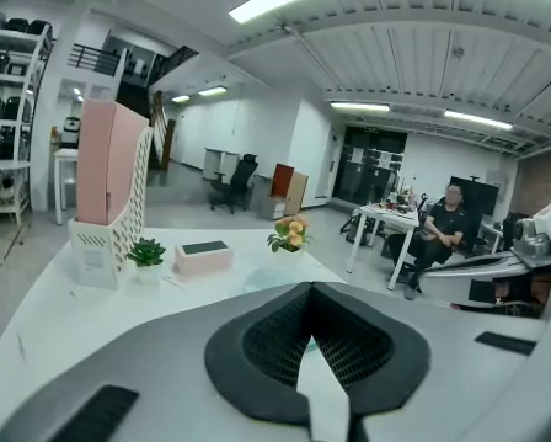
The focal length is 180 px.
the seated person seen at (448,229) range from camera (centimeters)	145
more distant: the point at (477,233) or the pouch seen at (267,277)	point at (477,233)
distance from camera to the point at (413,40) (centimeters)	114
